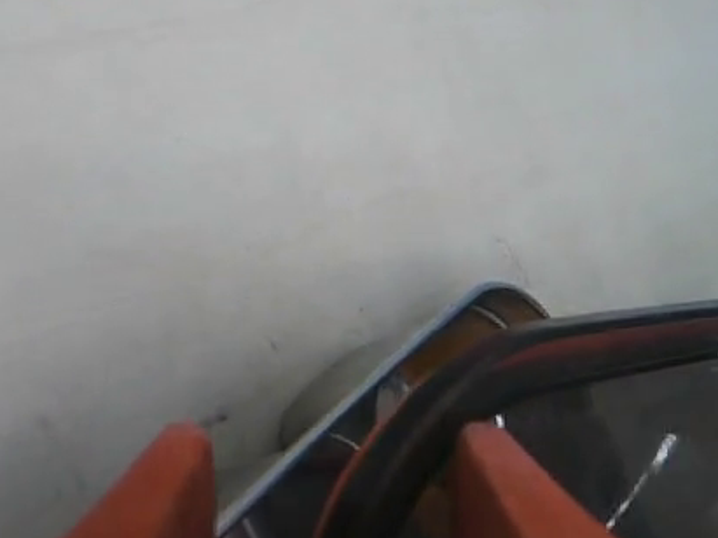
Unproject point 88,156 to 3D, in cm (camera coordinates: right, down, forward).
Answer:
(-7.7, -3.2, 24.2)

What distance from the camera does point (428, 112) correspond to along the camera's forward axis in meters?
0.382

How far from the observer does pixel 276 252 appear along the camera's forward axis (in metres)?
0.289

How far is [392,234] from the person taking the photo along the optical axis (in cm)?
33.9

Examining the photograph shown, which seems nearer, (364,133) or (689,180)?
(364,133)

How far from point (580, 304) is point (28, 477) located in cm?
30.5

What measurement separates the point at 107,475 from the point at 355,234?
0.137m

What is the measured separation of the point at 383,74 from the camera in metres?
0.365

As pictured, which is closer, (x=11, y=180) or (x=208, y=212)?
(x=11, y=180)

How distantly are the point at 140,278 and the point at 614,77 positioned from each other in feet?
1.294

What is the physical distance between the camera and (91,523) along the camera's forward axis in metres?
0.088

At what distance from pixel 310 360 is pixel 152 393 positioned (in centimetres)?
6.4

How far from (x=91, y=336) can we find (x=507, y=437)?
0.148 meters

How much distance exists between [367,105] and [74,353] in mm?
173

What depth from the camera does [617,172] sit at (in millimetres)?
514

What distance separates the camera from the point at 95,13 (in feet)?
0.847

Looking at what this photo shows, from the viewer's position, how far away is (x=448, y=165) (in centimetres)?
38.2

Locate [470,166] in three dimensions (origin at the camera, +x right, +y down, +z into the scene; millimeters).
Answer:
(51, -47, 396)

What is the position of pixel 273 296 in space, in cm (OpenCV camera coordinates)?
(-2.8, 0.9, 28.3)

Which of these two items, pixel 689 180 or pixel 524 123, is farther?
pixel 689 180

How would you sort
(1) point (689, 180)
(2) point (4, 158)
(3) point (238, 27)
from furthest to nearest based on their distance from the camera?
(1) point (689, 180)
(3) point (238, 27)
(2) point (4, 158)

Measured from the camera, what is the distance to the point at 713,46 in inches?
28.46

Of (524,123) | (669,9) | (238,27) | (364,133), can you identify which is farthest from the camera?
(669,9)
